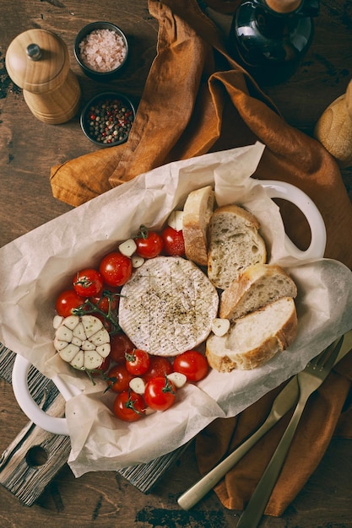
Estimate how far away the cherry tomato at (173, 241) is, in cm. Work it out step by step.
Edge pixels: (170, 227), (175, 256)
True span ≈ 3.2 cm
Span in the image = √((175 − 170)² + (256 − 227)²) = 29 px
Focal length ≈ 560 px
Distance from the camera = focal length × true span / span in the image = 560 × 3.2 / 29 = 61.8 cm
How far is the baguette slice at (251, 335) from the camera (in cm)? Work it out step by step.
Edge pixels: (208, 362), (297, 319)
True span ≈ 10.0 cm
Span in the image = √((297 − 208)² + (362 − 319)²) = 99 px
Distance from the camera = focal length × true span / span in the image = 560 × 10.0 / 99 = 56.6 cm
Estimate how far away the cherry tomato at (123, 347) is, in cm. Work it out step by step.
Edge pixels: (121, 333), (121, 363)
True span ≈ 3.2 cm
Span in the image = 363 − 333 = 30 px
Distance from the camera = focal length × true span / span in the image = 560 × 3.2 / 30 = 59.7 cm
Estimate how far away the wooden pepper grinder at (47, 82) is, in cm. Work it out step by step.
Edge pixels: (27, 30), (58, 124)
True span ≈ 9.7 cm
Span in the image = √((58 − 27)² + (124 − 30)²) = 99 px
Distance from the camera = focal length × true span / span in the image = 560 × 9.7 / 99 = 54.9 cm
